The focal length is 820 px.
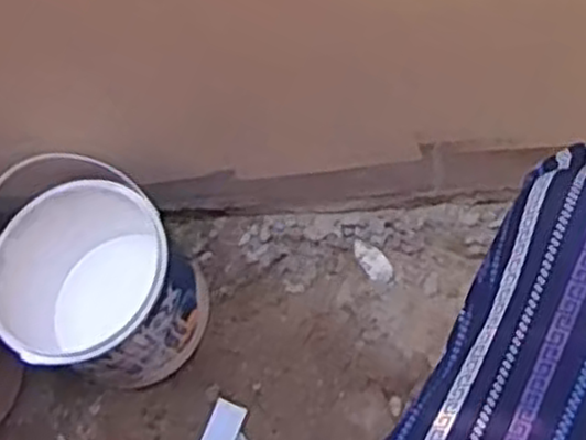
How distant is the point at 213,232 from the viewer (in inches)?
41.78

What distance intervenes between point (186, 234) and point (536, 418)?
60.5 centimetres

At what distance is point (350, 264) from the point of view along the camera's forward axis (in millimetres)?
1038

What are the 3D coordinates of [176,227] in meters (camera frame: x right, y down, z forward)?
(-0.143, 0.006, 1.058)

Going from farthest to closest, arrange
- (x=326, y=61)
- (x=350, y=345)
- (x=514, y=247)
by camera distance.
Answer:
1. (x=350, y=345)
2. (x=326, y=61)
3. (x=514, y=247)

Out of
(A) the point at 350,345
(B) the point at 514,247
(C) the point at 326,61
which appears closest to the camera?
(B) the point at 514,247

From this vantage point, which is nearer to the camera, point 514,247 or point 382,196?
point 514,247

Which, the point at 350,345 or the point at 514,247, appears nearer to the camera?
the point at 514,247

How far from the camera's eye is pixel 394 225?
1.03 metres

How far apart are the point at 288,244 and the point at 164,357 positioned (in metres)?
0.20

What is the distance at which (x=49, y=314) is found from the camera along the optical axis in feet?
3.32

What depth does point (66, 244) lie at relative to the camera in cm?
101.9

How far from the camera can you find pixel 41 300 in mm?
1009

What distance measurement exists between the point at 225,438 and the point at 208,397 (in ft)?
0.17

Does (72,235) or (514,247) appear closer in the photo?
(514,247)

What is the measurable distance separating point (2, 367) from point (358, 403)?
0.41 m

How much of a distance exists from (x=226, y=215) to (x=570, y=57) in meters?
0.46

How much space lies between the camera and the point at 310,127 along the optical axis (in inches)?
38.10

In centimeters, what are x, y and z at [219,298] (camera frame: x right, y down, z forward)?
(-8.6, 9.1, 103.3)

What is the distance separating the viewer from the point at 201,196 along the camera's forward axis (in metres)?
1.02

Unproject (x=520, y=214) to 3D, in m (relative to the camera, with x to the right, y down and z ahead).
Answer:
(0.163, -0.004, 0.578)

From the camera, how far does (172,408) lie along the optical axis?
3.374 feet

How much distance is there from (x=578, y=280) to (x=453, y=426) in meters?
0.13
